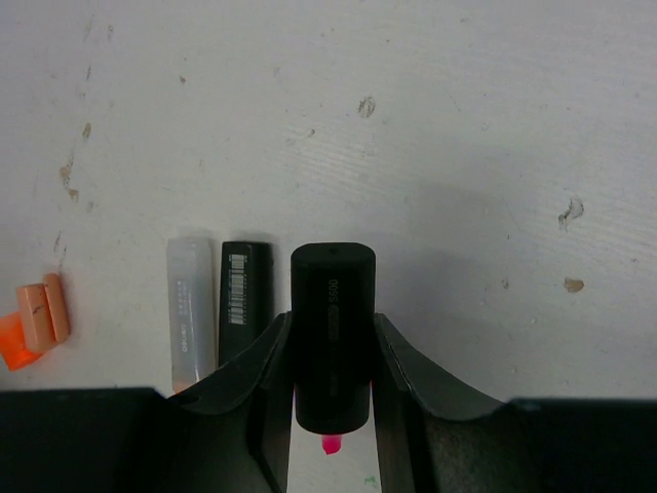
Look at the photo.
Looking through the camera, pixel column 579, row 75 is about 5.6 inches away.
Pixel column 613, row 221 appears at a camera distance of 5.7 inches.
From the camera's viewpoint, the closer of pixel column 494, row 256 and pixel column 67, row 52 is pixel column 494, row 256.
